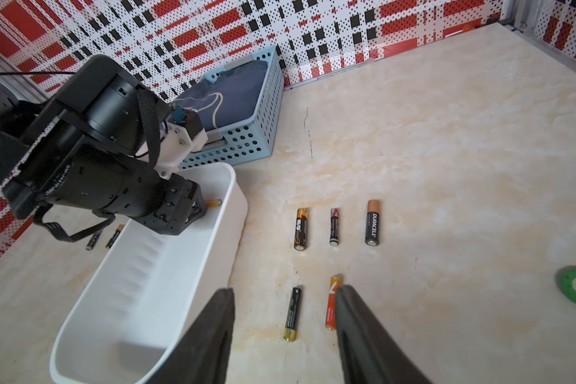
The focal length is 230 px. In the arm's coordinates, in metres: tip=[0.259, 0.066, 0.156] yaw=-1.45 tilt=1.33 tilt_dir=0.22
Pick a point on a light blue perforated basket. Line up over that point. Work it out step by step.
Light blue perforated basket: pixel (262, 112)
Spot straight below the gripper: (348, 380)
Error right in the image ~ -0.067 m
Error up in the image ~ 0.330 m
Image right, in the arm's axes = (cos(yaw), sin(yaw)) = (cos(-1.45), sin(-1.45)) = (0.121, -0.993)
Image up, in the arm's axes = (-sin(yaw), cos(yaw)) = (0.993, 0.121)
Move = error right * image right + error up * image up = -0.067 * (0.121, -0.993) + 0.330 * (0.993, 0.121) = (0.320, 0.106) m
Target = tip + move = (0.259, 0.066) + (0.320, 0.106) = (0.579, 0.172) m
Length of the move = sqrt(0.320**2 + 0.106**2) = 0.337 m
Lined up already (within 0.02 m)? 0.337 >= 0.02, so no
